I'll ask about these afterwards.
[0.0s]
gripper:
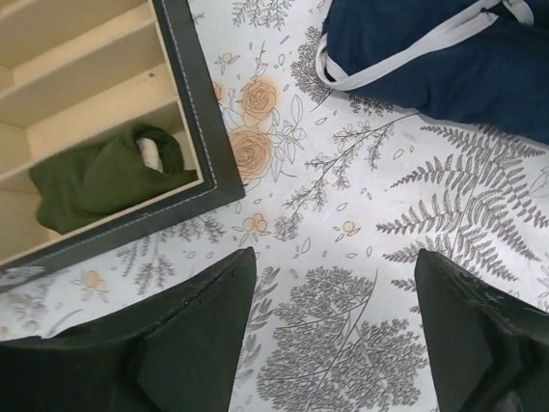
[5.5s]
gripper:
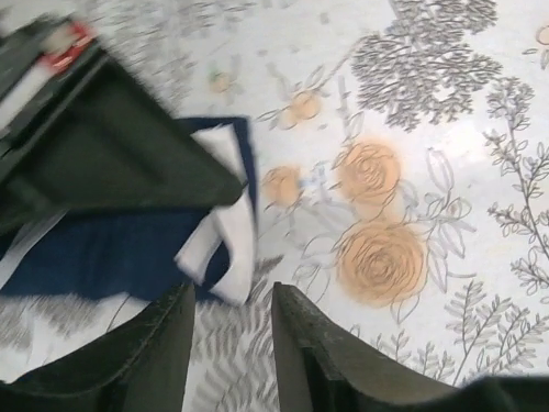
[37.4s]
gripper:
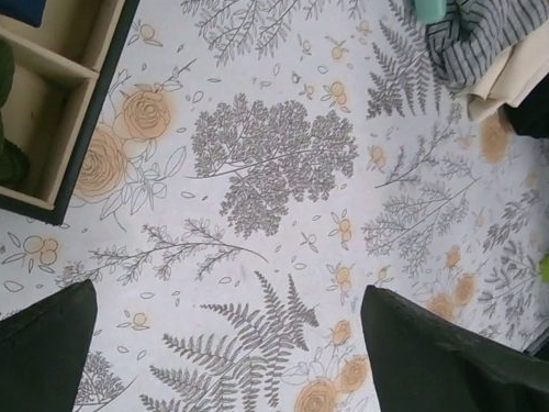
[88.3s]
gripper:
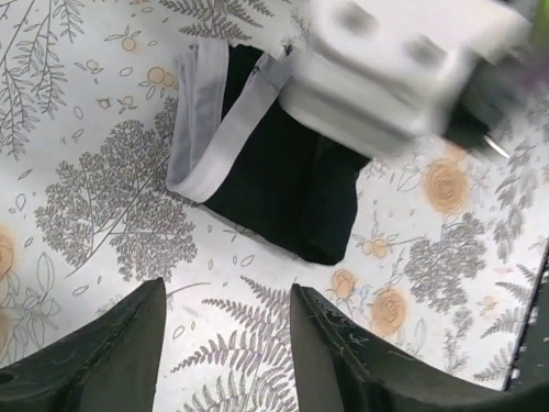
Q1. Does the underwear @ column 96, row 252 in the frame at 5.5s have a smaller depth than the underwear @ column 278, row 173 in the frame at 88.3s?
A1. yes

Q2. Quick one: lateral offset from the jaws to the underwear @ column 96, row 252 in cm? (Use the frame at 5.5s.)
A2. left: 6.6 centimeters

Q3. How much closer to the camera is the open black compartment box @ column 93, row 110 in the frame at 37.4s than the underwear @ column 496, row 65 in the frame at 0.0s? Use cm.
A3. 5.4 centimeters

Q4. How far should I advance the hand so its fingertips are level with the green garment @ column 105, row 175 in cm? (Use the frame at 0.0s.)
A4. 9.8 centimeters

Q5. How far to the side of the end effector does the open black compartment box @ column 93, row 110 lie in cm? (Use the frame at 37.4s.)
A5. left: 5.7 centimeters

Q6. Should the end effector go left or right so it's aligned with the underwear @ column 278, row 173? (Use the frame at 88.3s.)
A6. right

